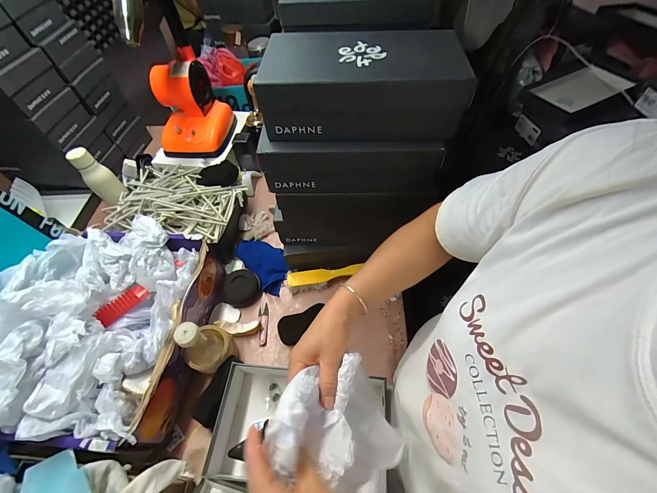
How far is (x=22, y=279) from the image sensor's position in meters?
0.48

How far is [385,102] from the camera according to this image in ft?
1.29

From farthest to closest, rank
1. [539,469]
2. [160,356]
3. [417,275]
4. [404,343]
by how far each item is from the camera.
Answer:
[404,343], [160,356], [417,275], [539,469]

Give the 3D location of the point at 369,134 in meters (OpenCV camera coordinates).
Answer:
(0.064, -0.174, 0.448)

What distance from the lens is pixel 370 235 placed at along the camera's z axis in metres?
0.65

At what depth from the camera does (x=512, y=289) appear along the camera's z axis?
0.24 m

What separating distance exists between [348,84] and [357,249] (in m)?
0.38

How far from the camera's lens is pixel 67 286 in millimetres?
489

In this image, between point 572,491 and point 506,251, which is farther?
point 506,251

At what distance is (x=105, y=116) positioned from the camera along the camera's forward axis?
890mm

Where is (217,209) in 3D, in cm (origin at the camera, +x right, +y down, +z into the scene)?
(-29.7, -9.8, 77.1)

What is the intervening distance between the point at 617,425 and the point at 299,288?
606mm

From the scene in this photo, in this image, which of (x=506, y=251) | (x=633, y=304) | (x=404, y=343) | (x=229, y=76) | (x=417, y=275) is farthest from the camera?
(x=229, y=76)

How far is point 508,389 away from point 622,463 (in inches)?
2.81

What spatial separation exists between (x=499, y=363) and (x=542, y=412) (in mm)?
40

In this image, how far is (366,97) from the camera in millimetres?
392

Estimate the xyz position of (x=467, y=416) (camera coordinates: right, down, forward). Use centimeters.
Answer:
(12.1, 14.9, 25.2)

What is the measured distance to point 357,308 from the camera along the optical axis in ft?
1.33

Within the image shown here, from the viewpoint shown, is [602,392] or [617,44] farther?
[617,44]

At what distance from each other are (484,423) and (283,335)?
479 mm

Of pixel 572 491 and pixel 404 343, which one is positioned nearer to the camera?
pixel 572 491

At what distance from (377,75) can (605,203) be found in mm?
356

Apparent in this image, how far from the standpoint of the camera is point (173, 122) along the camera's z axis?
2.609 feet
